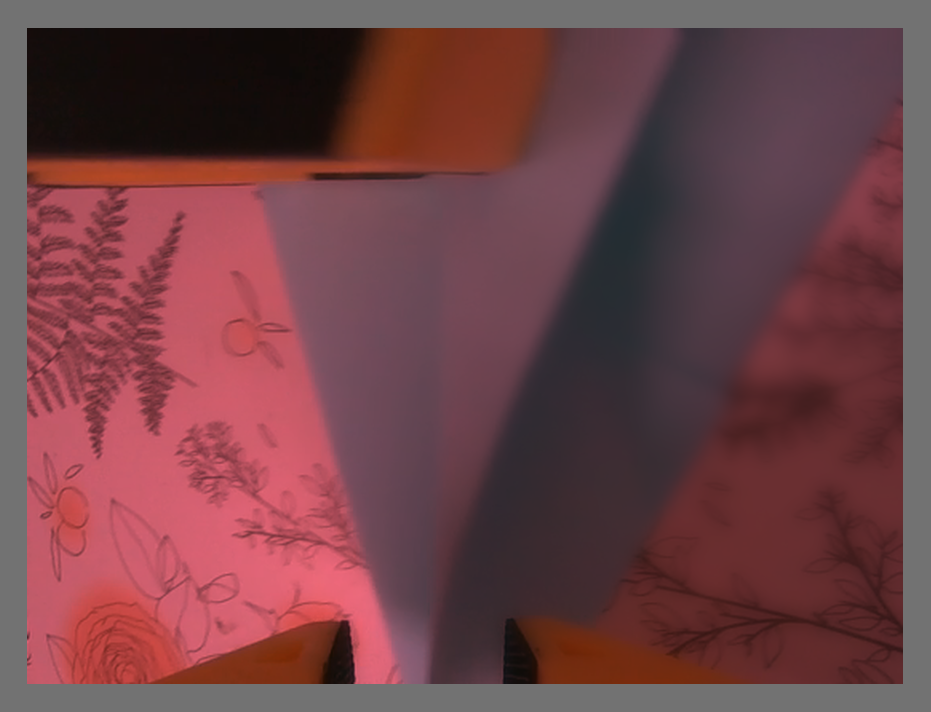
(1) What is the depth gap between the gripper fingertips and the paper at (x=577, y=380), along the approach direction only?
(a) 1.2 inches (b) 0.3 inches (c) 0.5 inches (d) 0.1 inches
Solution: a
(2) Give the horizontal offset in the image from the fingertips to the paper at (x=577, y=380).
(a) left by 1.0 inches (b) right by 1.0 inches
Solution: b
